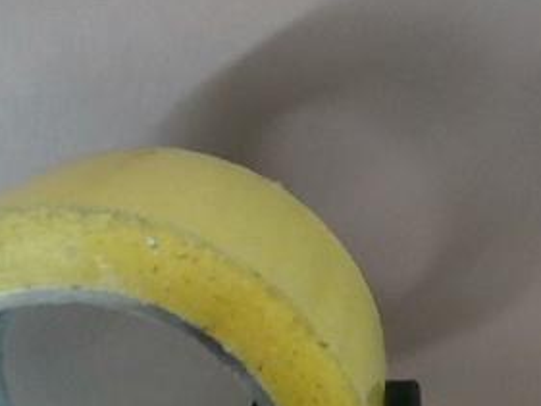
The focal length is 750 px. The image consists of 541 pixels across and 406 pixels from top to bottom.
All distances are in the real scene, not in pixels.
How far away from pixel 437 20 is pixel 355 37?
0.082 ft

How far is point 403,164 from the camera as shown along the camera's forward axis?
0.227 m

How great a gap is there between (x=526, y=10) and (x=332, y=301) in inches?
4.76

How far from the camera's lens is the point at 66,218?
0.379 feet

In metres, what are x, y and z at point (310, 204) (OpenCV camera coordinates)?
(0.013, 0.000, 0.236)

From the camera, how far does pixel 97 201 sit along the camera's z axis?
0.119 metres

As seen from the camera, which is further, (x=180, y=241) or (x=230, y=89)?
(x=230, y=89)

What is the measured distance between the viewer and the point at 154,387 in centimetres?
25.9

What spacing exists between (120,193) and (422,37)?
0.122 metres

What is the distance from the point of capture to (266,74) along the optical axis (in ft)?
0.735

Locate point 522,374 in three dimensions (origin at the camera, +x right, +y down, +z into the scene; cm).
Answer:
(8.4, 5.8, 24.4)

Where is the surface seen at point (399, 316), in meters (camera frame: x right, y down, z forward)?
(0.042, 0.037, 0.244)

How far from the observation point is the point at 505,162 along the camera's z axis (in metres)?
0.221

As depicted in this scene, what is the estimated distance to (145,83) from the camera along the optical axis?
230 mm

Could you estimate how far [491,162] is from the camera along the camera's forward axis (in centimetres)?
22.2

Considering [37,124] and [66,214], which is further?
[37,124]

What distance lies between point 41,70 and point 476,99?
0.131 meters

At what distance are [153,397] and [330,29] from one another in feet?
0.441

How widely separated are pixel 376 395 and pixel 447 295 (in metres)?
0.109

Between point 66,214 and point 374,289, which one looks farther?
point 374,289

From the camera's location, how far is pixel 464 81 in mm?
215
